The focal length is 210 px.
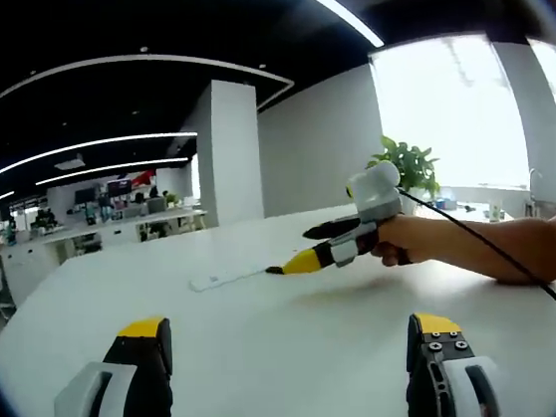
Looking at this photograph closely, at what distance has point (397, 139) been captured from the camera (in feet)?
6.51

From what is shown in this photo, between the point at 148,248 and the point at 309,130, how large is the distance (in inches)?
104.88

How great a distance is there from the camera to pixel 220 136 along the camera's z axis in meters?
2.45

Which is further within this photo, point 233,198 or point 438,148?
point 233,198

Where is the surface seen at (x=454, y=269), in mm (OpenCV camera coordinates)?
(303, 98, 255)

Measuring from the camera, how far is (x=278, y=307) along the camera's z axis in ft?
0.79

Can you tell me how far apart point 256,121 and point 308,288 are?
282.5 cm

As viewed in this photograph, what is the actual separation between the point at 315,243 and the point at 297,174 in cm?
257.8

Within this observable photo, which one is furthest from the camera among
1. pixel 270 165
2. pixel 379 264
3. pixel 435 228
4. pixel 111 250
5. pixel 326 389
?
pixel 270 165

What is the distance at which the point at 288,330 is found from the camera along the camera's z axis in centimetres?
18.8

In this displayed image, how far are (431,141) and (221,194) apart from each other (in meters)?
2.42

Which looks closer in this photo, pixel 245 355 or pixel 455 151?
pixel 245 355

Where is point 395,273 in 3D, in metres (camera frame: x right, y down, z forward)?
(0.189, 0.102, 0.291)

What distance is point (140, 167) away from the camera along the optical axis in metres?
4.48

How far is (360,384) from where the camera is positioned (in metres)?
0.10

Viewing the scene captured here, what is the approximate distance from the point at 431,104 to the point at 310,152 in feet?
5.67

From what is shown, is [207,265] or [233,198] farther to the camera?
[233,198]

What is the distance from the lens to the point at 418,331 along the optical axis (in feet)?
0.23

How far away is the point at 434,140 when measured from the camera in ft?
5.40

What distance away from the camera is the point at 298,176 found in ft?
9.91

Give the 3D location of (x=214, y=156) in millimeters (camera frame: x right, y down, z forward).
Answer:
(-757, -625, 2403)

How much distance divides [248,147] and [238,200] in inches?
28.06

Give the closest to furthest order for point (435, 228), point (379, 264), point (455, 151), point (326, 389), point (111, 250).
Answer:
point (326, 389)
point (435, 228)
point (379, 264)
point (111, 250)
point (455, 151)
